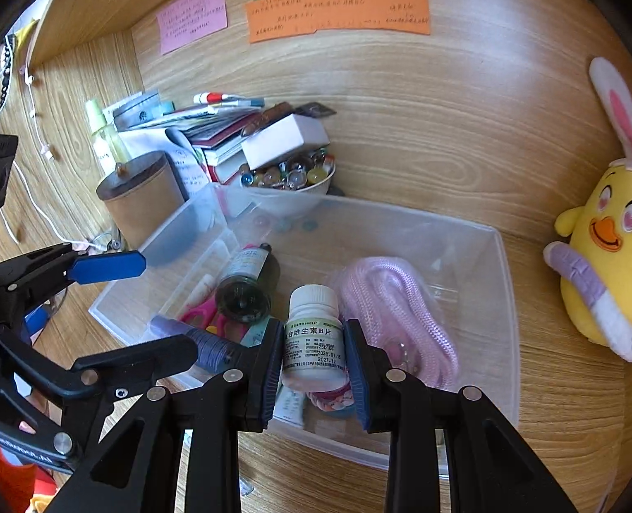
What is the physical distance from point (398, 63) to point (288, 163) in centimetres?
16.4

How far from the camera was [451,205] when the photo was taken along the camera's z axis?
27.4 cm

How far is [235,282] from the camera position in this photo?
164 mm

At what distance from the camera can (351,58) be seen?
20.9 cm

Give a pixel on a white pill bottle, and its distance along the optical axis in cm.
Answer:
[314, 342], 10.5 cm

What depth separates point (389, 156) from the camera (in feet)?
0.892

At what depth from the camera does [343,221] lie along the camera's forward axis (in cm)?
20.2

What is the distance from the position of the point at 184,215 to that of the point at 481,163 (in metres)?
0.305

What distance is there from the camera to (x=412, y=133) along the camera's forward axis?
24.2 centimetres

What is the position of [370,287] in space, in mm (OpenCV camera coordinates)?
(36, 20, 166)

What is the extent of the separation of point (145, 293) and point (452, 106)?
334 millimetres

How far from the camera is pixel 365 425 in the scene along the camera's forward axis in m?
0.065

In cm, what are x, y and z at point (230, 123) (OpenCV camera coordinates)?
(-9.3, -14.7, 24.2)

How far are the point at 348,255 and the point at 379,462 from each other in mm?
178

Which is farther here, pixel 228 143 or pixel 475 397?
pixel 228 143

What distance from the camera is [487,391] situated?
0.100 metres

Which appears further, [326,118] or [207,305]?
[326,118]

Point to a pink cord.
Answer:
(395, 305)

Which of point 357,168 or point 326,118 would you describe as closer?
point 326,118
